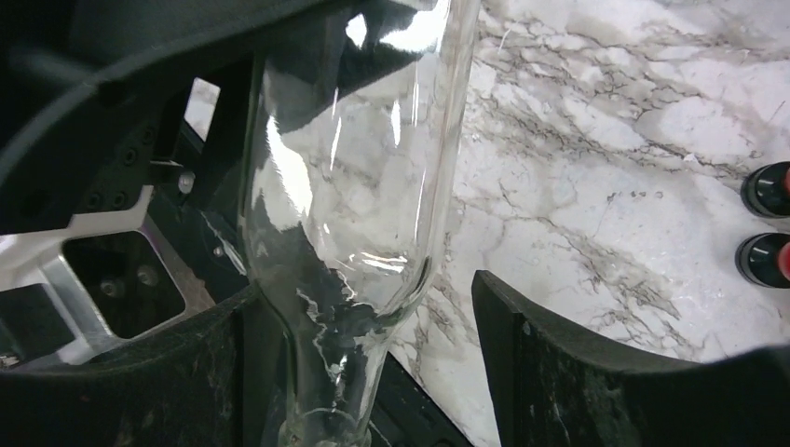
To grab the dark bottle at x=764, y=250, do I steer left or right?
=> right
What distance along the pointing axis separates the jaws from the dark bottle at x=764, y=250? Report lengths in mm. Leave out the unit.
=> 90
